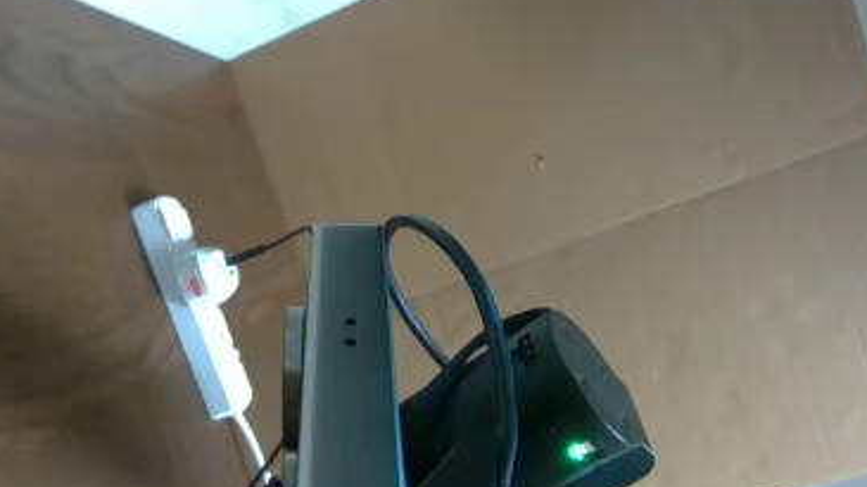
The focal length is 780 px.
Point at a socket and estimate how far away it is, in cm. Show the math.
Location: (188, 298)
Opposite edges: (164, 195), (249, 404)
Size in pixels = sqrt((249 - 164)^2 + (404 - 195)^2) = 226 px
Real size: about 20.8 cm
Distance = focal length * real size / size in pixels = 780 * 20.8 / 226 = 71.8 cm
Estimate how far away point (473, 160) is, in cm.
103.8
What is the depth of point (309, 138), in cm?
108.6
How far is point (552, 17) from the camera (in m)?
0.999
